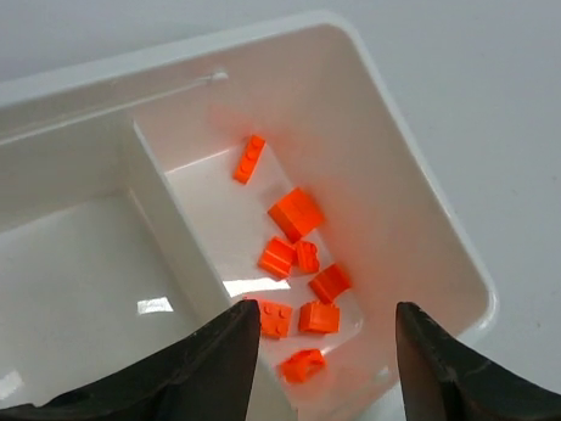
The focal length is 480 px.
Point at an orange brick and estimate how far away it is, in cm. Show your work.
Position in the image: (256, 144)
Edge pixels: (239, 182), (259, 136)
Span in the image = sqrt((259 - 239)**2 + (182 - 136)**2) = 50 px
Real span ~ 2.7 cm
Distance = focal length * real span / span in the image = 480 * 2.7 / 50 = 25.9 cm
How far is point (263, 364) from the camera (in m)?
0.17
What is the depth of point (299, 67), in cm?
20.1
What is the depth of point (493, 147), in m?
0.34
